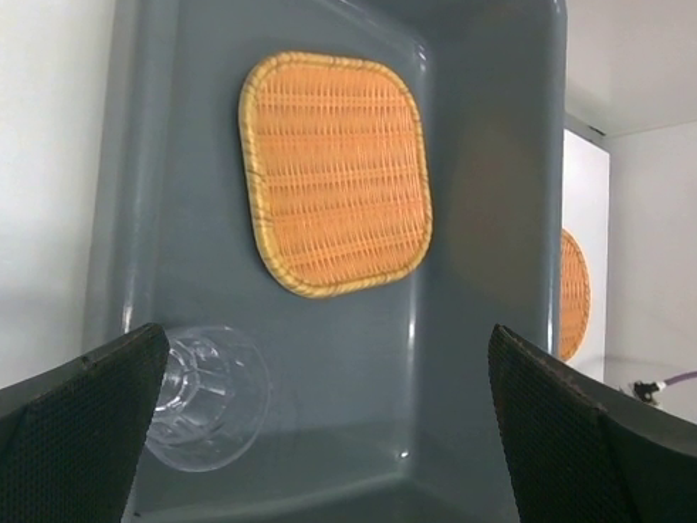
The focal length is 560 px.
The spot at column 496, row 468 appears at a camera distance of 48 cm.
The depth of the spot at column 266, row 122 is 43 cm.
Measured point to point, the spot at column 264, row 95 and the spot at column 545, row 33 are 26 cm apart.
The 3D distance between the spot at column 286, row 419 and the spot at column 547, row 23 comes to 41 cm.
Relative to the camera, the spot at column 229, row 31 sits at a depth of 43 cm.
Taking depth into account, the spot at column 229, row 31 and the spot at column 266, row 122 are 8 cm apart.
The spot at column 545, row 33 has a depth from the camera of 49 cm.
The depth of the spot at column 547, row 23 is 49 cm.
